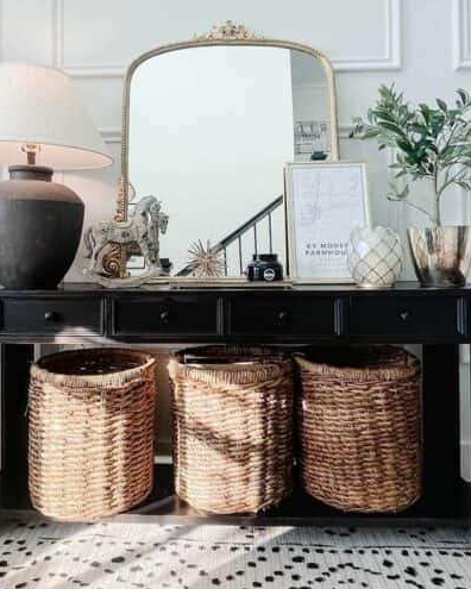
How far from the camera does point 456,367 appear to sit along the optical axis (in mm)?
1914

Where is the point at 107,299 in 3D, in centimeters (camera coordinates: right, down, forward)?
(-37, 1, 157)

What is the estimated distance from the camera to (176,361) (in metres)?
1.75

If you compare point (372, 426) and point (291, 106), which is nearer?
point (372, 426)

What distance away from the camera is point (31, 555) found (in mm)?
1584

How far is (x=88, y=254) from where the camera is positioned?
5.98ft

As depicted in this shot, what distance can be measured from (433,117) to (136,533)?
156 cm

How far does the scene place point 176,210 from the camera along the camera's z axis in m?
2.00

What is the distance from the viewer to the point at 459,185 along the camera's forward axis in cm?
185

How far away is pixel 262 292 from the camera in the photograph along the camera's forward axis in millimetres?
1572

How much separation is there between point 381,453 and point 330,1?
62.2 inches

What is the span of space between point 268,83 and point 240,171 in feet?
1.13

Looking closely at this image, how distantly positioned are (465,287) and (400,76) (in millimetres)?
895

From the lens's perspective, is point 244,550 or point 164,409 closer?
point 244,550

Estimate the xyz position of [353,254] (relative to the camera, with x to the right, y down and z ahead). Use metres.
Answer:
(0.35, -0.13, 1.67)

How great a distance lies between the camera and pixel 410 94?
2.03m

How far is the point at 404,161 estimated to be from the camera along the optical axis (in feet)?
5.84

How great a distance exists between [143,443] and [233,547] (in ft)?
1.28

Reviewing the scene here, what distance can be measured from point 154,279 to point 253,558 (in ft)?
2.76

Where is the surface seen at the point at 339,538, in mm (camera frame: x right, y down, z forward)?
(299, 706, 1728)
